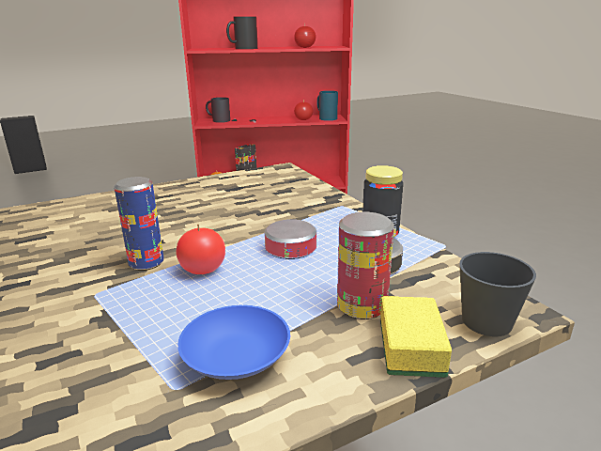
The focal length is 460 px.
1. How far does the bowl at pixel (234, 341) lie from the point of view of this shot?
around 53.5 cm
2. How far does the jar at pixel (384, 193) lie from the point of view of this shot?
around 74.2 cm
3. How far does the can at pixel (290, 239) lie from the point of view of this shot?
around 71.0 cm
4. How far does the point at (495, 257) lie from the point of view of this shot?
around 57.4 cm
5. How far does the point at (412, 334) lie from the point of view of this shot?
around 49.0 cm
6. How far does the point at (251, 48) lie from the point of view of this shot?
around 175.7 cm
